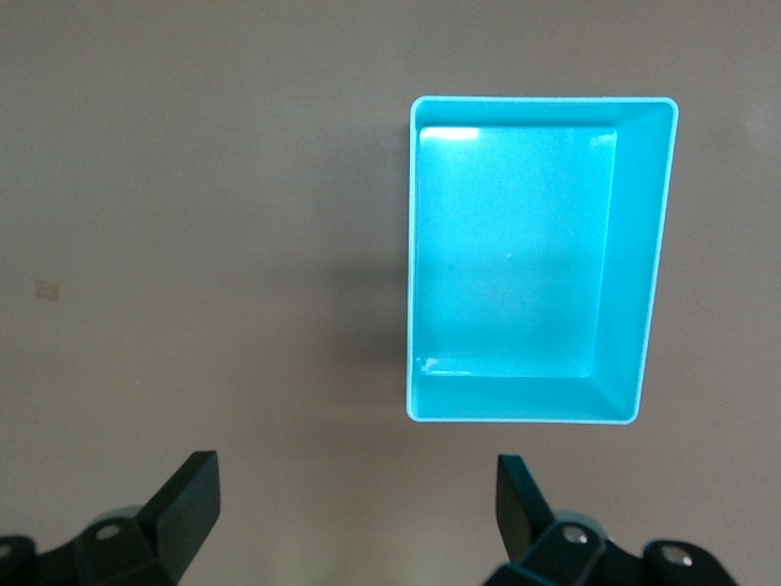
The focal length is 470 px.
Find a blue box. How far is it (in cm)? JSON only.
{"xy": [538, 194], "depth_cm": 53.2}
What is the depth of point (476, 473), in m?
0.62
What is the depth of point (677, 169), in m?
0.52
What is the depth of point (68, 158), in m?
0.54
